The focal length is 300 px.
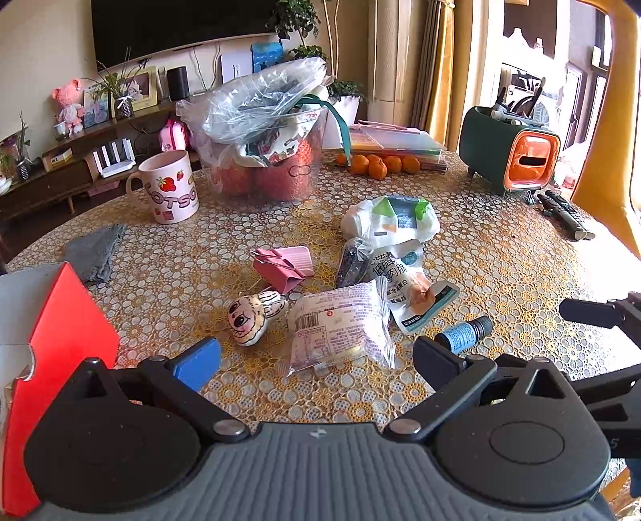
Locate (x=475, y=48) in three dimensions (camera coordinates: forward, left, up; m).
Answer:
(1.111, -0.842, 1.164)

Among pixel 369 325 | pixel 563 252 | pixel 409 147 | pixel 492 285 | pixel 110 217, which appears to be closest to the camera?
pixel 369 325

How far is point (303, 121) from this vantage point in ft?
1.294

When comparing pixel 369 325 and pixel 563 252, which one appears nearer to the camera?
pixel 369 325

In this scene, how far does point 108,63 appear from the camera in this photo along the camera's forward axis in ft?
3.723

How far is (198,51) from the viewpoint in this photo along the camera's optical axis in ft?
4.466

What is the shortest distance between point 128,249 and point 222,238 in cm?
14.6

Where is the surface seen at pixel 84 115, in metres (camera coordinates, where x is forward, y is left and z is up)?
(1.295, 1.481, 0.966)

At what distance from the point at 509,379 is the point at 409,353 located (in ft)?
0.612

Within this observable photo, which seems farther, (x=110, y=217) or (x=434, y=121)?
(x=434, y=121)

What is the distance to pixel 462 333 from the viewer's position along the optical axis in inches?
9.24

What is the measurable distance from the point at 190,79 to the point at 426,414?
200.7cm

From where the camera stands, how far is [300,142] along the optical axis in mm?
409

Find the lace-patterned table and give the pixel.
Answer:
[500, 261]

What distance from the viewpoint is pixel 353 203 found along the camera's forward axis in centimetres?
44.5

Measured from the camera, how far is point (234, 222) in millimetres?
410

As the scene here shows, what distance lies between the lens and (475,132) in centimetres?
46.8

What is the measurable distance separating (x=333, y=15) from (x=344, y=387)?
185.5 centimetres
